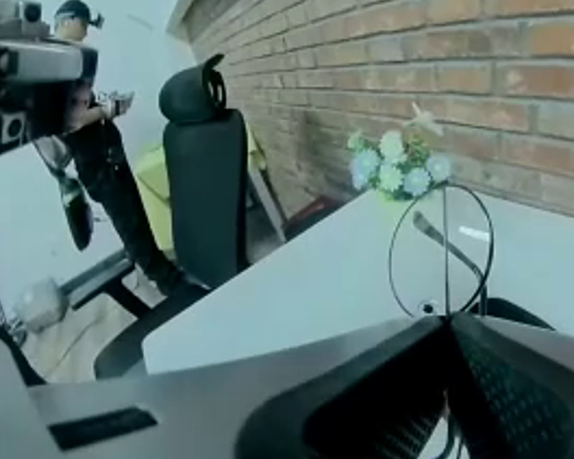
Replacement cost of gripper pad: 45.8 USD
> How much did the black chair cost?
The photo can't show what the chair cost, so I can't tell.
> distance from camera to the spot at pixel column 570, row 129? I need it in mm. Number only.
304
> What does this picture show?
A robot gripper is holding a pair of glasses over a white table with flowers on it, with a black office chair, a brick wall and a standing person beyond.
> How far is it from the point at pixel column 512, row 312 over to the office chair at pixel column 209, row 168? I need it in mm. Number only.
831
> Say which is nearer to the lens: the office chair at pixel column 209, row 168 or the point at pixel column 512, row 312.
point at pixel column 512, row 312
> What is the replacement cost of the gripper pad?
The replacement cost of the gripper pad is 45.8 USD.
